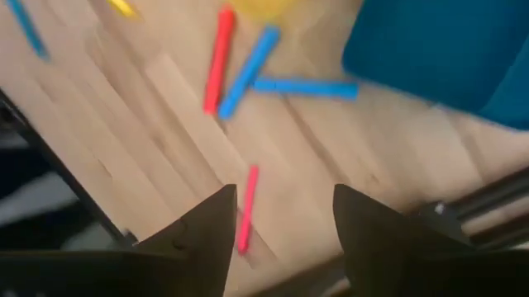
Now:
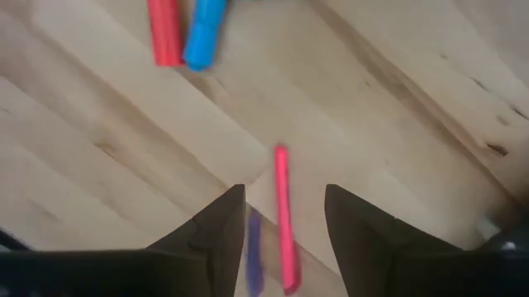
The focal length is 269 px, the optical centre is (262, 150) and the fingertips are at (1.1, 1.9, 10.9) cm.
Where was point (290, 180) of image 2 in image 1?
[256, 186]
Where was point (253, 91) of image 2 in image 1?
[248, 136]
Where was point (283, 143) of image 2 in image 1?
[257, 164]
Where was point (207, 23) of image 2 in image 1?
[233, 99]
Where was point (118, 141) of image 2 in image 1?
[165, 139]
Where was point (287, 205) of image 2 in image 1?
[251, 201]
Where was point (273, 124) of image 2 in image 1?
[254, 153]
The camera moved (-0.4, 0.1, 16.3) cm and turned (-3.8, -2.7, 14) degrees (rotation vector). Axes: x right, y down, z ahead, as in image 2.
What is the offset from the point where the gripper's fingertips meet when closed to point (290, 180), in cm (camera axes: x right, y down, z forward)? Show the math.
In image 1: (256, 186)
Lens distortion: small
With the camera's turn undone = (256, 186) rotated by (3.8, 2.7, -14) degrees = (275, 167)
Disparity in x = 275 - 290 = -15 px
Pixels from centre = 275 - 262 = 13 px
Depth = (focal length * move right - pixels from centre * move ahead) / disparity = (269 * (-0.4) - 13 * 16.3) / (-15) = (-107.6 - 211.9) / (-15) = -319.5 / (-15) = 21.3 cm
Right of the camera = (x - centre x) * depth / focal length = (290 - 262) * 21.3 / 269 = 2.2 cm
Down from the camera = (y - centre y) * depth / focal length = (180 - 150) * 21.3 / 269 = 2.4 cm
Offset = (right, down, depth) - fingertips = (2.2, 2.4, 21.3) - (1.1, 1.9, 10.9) = (1.1, 0.5, 10.4) cm
Between the fingers? no
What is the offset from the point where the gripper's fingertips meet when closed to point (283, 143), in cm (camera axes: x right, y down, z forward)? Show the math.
In image 1: (257, 164)
Lens distortion: small, but the shift is too small to rely on once the turn is undone
Depth ≈ 19.5 cm
Right of the camera = (x - centre x) * depth / focal length = (283 - 262) * 19.5 / 269 = 1.5 cm
Down from the camera = (y - centre y) * depth / focal length = (143 - 150) * 19.5 / 269 = -0.5 cm
Offset = (right, down, depth) - fingertips = (1.5, -0.5, 19.5) - (1.1, 1.9, 10.9) = (0.4, -2.4, 8.6) cm
Between the fingers? no
